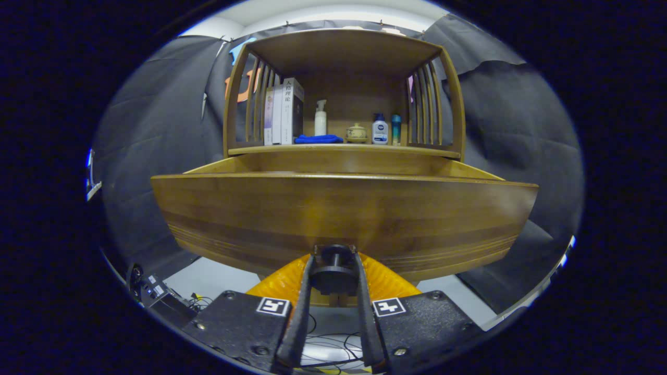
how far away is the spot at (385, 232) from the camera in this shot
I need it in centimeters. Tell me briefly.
Roughly 14.1 centimetres from the viewpoint.
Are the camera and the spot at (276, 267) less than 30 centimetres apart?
yes
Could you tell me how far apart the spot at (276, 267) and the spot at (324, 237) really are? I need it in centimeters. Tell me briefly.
Estimated: 7.4 centimetres.
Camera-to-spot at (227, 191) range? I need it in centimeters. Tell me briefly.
About 13.2 centimetres from the camera.
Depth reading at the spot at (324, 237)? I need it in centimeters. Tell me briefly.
14.4 centimetres from the camera.
